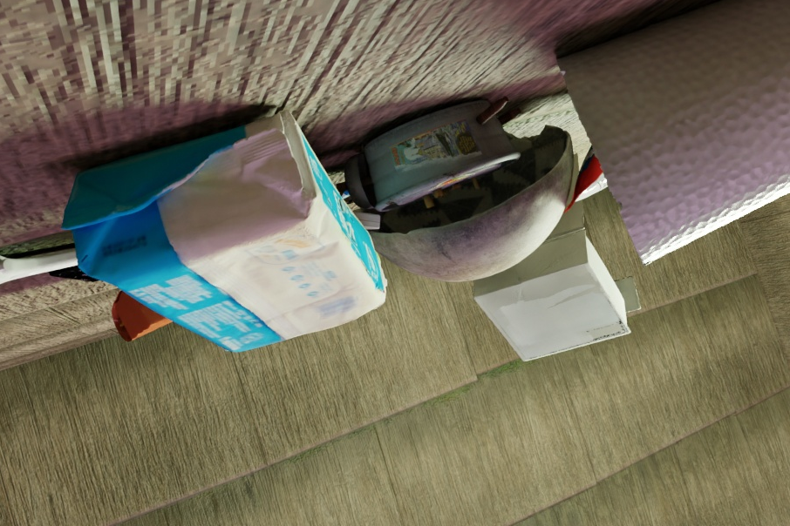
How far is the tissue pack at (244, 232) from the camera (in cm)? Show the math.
Opposite edges: (80, 269), (339, 193)
True span ≈ 15.3 cm
Span in the image = √((339 - 80)² + (269 - 193)²) = 270 px
Focal length ≈ 800 px
Distance from the camera = focal length × true span / span in the image = 800 × 15.3 / 270 = 45.3 cm
